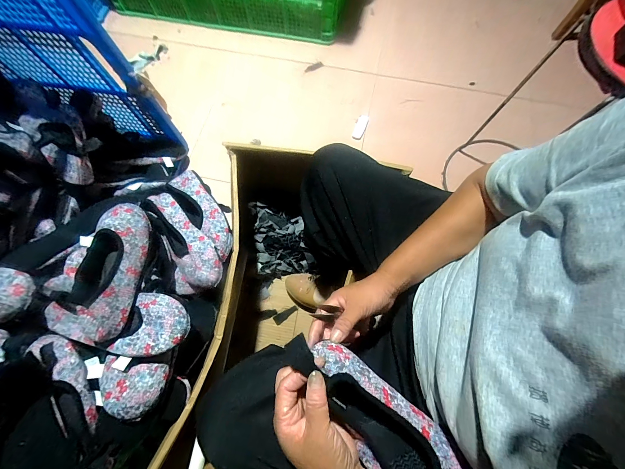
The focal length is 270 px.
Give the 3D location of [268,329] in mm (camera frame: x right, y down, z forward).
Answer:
(-126, 274, 778)

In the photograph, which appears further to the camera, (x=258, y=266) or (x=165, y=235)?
(x=258, y=266)

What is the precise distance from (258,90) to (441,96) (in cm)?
80.0

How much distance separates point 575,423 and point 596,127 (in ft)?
0.80

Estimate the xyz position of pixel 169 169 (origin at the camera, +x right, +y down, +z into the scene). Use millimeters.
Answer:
(-471, -213, 888)

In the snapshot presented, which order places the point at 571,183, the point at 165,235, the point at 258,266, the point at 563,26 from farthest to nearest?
the point at 563,26 > the point at 258,266 > the point at 165,235 > the point at 571,183

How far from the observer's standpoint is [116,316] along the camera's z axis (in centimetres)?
45.3

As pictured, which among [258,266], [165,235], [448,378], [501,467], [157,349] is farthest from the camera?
[258,266]

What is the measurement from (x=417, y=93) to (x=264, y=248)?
32.99 inches

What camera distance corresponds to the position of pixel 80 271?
0.44 m

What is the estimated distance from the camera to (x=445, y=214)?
1.296 ft

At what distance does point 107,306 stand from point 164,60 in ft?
3.99

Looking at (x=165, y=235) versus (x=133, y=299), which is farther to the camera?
(x=165, y=235)

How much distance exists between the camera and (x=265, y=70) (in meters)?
1.18

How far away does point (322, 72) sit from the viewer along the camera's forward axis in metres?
1.11

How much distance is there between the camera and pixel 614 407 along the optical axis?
167 mm

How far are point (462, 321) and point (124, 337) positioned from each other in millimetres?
527

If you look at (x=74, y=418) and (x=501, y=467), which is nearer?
(x=501, y=467)

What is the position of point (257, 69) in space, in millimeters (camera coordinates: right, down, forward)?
(-242, -732, 1196)

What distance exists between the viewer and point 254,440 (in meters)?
0.33

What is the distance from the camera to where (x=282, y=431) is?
27.3cm

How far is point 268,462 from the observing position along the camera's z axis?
0.33m

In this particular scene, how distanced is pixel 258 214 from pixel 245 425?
21.54 inches
